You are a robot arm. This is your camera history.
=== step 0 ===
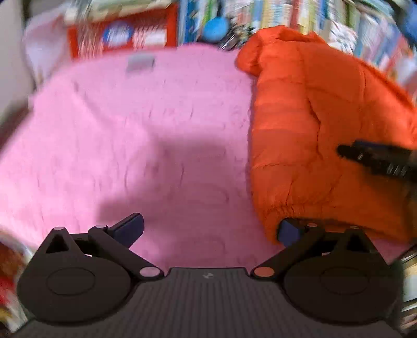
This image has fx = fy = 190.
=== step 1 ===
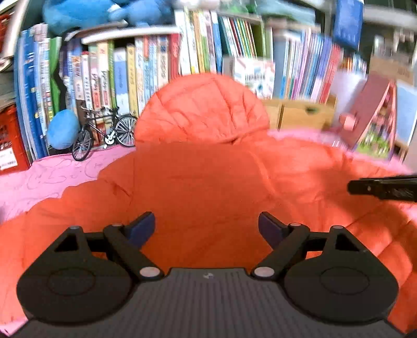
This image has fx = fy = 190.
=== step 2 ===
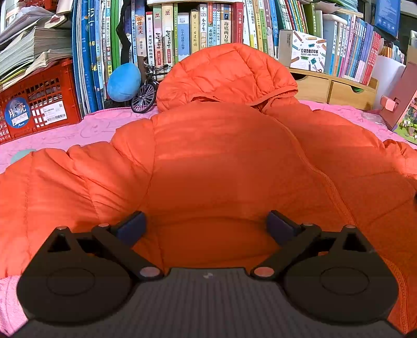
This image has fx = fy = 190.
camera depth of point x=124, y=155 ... 0.179m
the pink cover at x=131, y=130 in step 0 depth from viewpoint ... 0.244m
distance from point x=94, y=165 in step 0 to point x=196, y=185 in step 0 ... 0.127m
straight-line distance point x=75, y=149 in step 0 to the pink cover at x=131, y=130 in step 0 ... 0.085m
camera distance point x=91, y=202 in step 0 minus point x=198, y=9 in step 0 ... -0.220m
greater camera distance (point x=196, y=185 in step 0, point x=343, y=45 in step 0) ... Point x=343, y=45 in step 0
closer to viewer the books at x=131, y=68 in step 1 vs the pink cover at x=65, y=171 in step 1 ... The pink cover
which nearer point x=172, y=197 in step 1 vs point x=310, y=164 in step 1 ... Point x=172, y=197 in step 1
